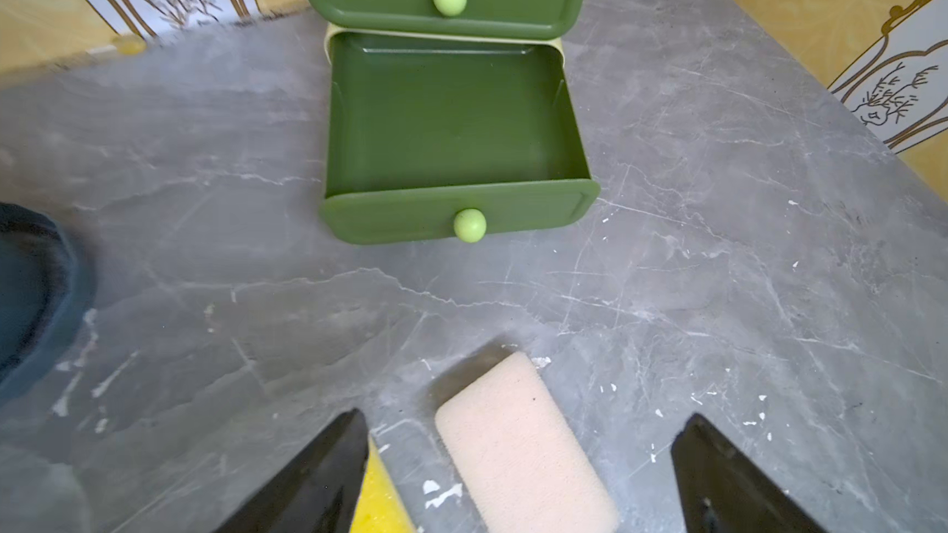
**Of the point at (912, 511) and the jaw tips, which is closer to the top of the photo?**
The jaw tips

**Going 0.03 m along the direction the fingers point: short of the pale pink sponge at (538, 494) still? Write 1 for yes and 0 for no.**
1

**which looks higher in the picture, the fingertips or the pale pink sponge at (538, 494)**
The fingertips

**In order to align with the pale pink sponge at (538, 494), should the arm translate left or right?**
Right

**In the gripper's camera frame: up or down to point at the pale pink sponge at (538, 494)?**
Down

